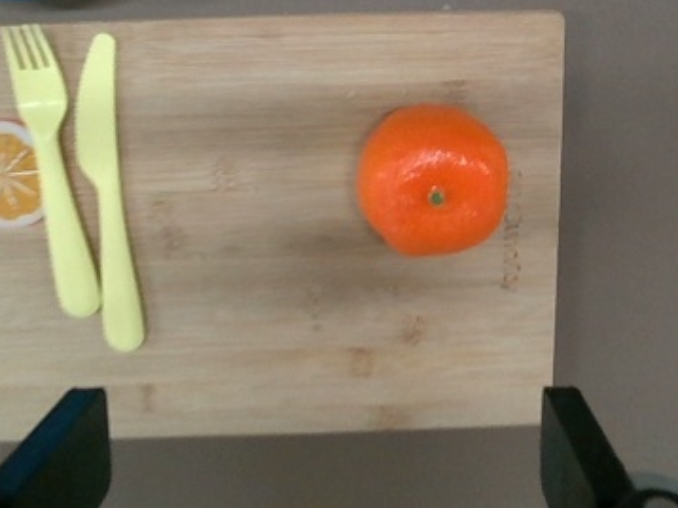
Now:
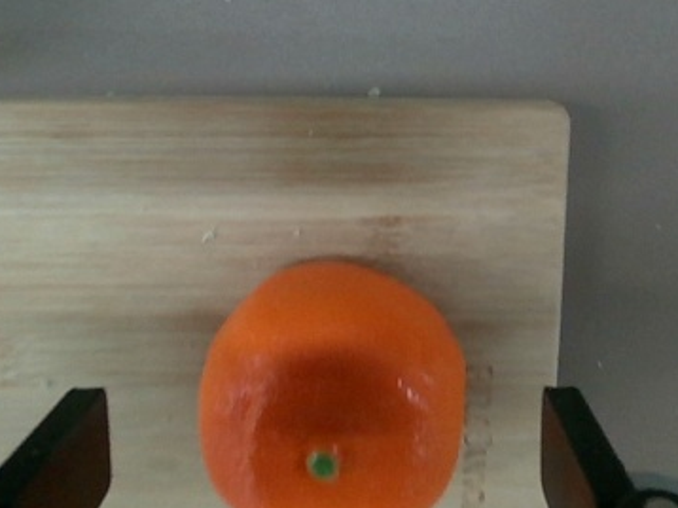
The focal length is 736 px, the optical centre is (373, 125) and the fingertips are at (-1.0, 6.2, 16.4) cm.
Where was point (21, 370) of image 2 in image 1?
[238, 181]
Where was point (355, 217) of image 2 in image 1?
[438, 81]
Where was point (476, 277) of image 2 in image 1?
[510, 116]
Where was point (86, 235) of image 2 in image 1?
[278, 97]
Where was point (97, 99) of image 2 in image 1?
[282, 14]
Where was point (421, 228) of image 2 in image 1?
[477, 87]
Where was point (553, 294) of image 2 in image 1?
[557, 126]
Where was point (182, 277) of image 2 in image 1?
[335, 120]
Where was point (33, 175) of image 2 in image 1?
[247, 60]
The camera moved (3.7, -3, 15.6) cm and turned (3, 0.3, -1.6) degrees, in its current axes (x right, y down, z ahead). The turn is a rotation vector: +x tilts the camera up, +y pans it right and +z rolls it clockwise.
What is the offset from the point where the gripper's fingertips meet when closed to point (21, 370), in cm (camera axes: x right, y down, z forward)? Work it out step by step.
Match in image 1: (238, 181)
Lens distortion: small
Without the rotation = (238, 181) rotated by (-3, -0.3, 1.6) degrees = (231, 216)
Parallax in x = 231 − 21 = 210 px
Pixels from centre = 231 − 373 = -142 px
Depth = (focal length × move right − pixels from centre × move ahead) ÷ parallax = (736 × 3.7 − (-142) × 15.6) ÷ 210 = (2723.2 − (-2215.2)) ÷ 210 = 4938.4 ÷ 210 = 23.5 cm
Right of the camera ≈ -11.4 cm
Down from the camera ≈ 7.9 cm
From the fingertips = (right, down, depth) − fingertips = (-11.4, 7.9, 23.5) − (-1.0, 6.2, 16.4) = (-10.4, 1.7, 7.1) cm
Between the fingers? no
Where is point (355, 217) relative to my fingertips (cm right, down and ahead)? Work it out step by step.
Match in image 1: (438, 81)
Lens distortion: small
Without the rotation = (438, 81) rotated by (-3, -0.3, 1.6) degrees = (435, 121)
Parallax in y = 121 − 217 = -96 px
Pixels from centre = 121 − 125 = -4 px
Depth = (focal length × move down − pixels from centre × move ahead) ÷ parallax = (736 × (-3) − (-4) × 15.6) ÷ (-96) = (-2208 − (-62.4)) ÷ (-96) = -2145.6 ÷ (-96) = 22.3 cm
Right of the camera = (x − centre x) × depth ÷ focal length = (355 − 373) × 22.3 ÷ 736 = -0.5 cm
Down from the camera = (y − centre y) × depth ÷ focal length = (217 − 125) × 22.3 ÷ 736 = 2.8 cm
From the fingertips = (right, down, depth) − fingertips = (-0.5, 2.8, 22.3) − (-1.0, 6.2, 16.4) = (0.5, -3.4, 5.9) cm
Between the fingers? no
